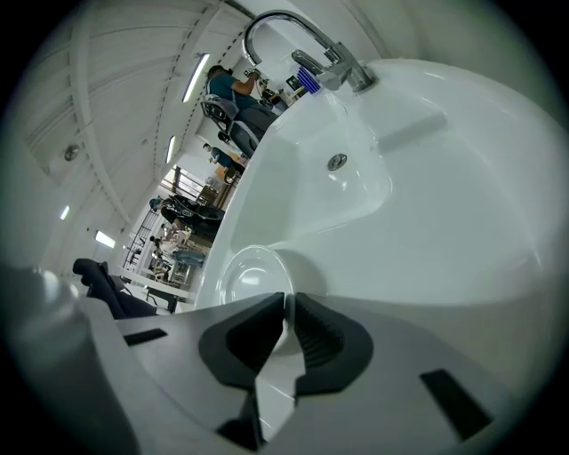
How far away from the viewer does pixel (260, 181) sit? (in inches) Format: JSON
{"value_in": 16.9}
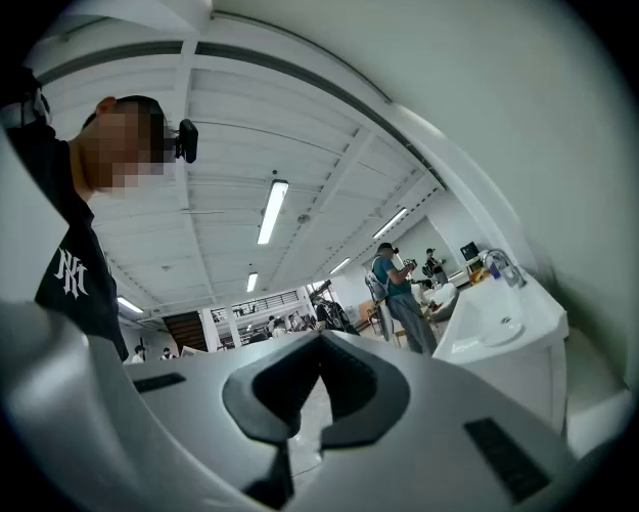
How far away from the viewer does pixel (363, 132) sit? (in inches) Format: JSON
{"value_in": 66.1}
